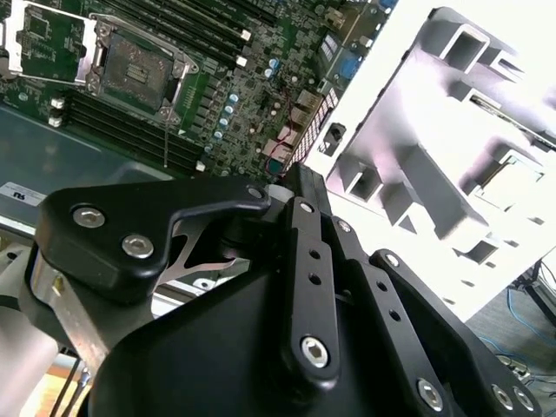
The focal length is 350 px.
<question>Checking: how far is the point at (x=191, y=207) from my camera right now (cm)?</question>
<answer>9.2</answer>
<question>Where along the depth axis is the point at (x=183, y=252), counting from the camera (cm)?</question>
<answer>9.8</answer>
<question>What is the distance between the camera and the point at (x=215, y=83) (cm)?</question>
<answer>32.1</answer>
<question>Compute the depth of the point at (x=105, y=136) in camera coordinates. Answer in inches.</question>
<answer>14.1</answer>
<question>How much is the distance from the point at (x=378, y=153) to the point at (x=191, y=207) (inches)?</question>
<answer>12.5</answer>
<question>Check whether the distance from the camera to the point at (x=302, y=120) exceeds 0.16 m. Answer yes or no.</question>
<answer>Yes.</answer>
